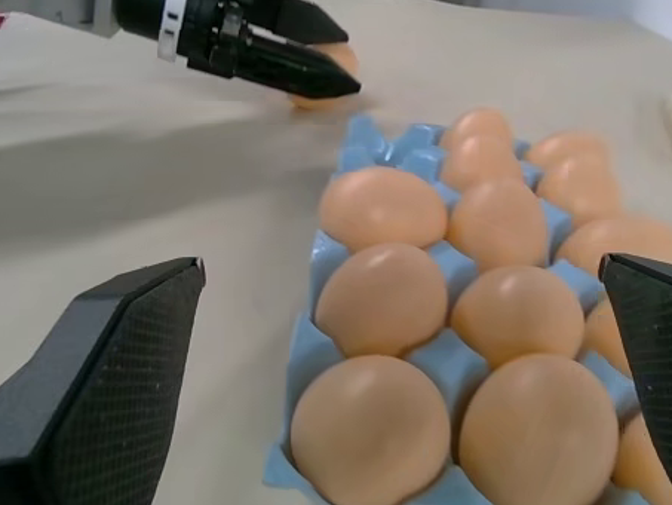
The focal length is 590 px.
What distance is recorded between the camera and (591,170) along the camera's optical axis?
0.862ft

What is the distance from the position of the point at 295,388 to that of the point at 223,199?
0.187 meters

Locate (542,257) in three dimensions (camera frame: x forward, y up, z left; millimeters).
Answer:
(217, -2, -78)

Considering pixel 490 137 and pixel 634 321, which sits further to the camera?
pixel 490 137

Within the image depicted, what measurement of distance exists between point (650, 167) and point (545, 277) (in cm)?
31.4

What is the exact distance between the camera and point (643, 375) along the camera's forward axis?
88mm

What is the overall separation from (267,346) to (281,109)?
0.760ft

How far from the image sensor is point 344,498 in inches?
5.41

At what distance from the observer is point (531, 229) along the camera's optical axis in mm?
214

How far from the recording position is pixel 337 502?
139 millimetres

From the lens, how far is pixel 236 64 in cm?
32.6

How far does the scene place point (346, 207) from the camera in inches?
7.83

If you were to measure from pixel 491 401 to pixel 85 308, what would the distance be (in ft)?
0.350

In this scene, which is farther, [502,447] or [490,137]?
[490,137]

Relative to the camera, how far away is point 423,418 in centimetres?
14.0

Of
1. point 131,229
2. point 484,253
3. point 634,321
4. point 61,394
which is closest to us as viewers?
point 61,394

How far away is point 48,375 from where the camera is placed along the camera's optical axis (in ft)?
0.212

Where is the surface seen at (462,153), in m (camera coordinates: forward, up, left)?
(0.254, 0.044, -0.056)

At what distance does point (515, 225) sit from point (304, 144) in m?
0.202

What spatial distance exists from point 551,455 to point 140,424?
10.0 cm

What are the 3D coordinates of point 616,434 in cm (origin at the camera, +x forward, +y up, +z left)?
(14.4, -4.6, -7.1)

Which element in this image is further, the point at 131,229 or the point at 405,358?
the point at 131,229

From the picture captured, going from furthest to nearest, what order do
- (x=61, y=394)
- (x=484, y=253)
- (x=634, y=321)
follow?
(x=484, y=253), (x=634, y=321), (x=61, y=394)
